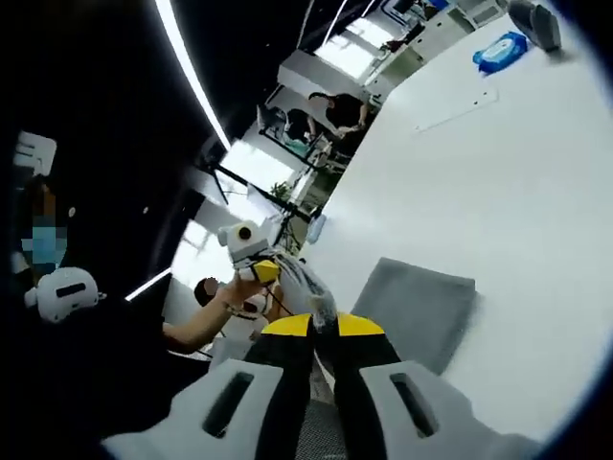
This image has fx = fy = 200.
* **closest between pixel (402, 195) and pixel (240, 152):** pixel (402, 195)
* **estimated depth of pixel (347, 267) (feet):** 1.4
* **depth at pixel (359, 273) (feet):** 1.3
* **front-most of pixel (226, 184), pixel (303, 85):** pixel (303, 85)
* **depth reading for pixel (168, 288) (feet):** 13.1
